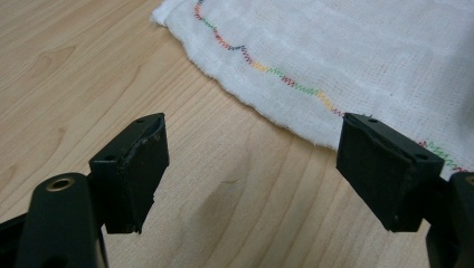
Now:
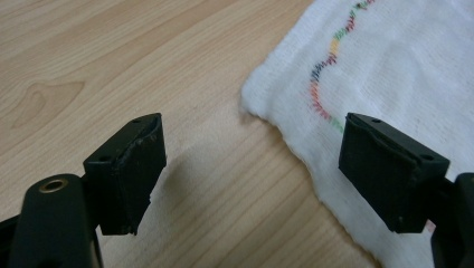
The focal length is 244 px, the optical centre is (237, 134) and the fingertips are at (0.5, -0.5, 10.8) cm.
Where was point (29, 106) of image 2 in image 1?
[41, 65]
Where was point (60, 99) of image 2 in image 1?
[60, 58]
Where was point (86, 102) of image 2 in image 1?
[77, 56]
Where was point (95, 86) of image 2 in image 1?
[82, 47]
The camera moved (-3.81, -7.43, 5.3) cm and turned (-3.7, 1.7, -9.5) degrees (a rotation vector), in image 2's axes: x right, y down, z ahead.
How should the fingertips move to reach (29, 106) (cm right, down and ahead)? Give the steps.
In image 1: (41, 65)
Lens distortion: small
With the camera's turn undone = (41, 65) rotated by (3.7, -1.7, 9.5) degrees = (40, 12)
Parallax in y = 12 - 106 = -94 px
Pixels from centre = 12 - 134 = -122 px
Depth = (focal length * move down - pixels from centre * move ahead) / parallax = (244 * (-7.43) - (-122) * 5.3) / (-94) = (-1812.92 - (-646.6)) / (-94) = -1166.32 / (-94) = 12.4 cm
Right of the camera = (x - centre x) * depth / focal length = (29 - 237) * 12.4 / 244 = -10.6 cm
Down from the camera = (y - centre y) * depth / focal length = (106 - 134) * 12.4 / 244 = -1.4 cm
Offset = (right, down, depth) - fingertips = (-10.6, -1.4, 12.4) - (0.5, -0.5, 10.8) = (-11.1, -0.9, 1.6) cm
Between the fingers? no
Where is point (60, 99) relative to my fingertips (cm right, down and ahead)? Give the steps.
In image 1: (60, 58)
Lens distortion: small
With the camera's turn undone = (60, 58) rotated by (3.7, -1.7, 9.5) degrees = (61, 8)
Parallax in y = 8 - 99 = -91 px
Pixels from centre = 8 - 134 = -126 px
Depth = (focal length * move down - pixels from centre * move ahead) / parallax = (244 * (-7.43) - (-126) * 5.3) / (-91) = (-1812.92 - (-667.8)) / (-91) = -1145.12 / (-91) = 12.6 cm
Right of the camera = (x - centre x) * depth / focal length = (60 - 237) * 12.6 / 244 = -9.1 cm
Down from the camera = (y - centre y) * depth / focal length = (99 - 134) * 12.6 / 244 = -1.8 cm
Offset = (right, down, depth) - fingertips = (-9.1, -1.8, 12.6) - (0.5, -0.5, 10.8) = (-9.6, -1.3, 1.8) cm
Between the fingers? no
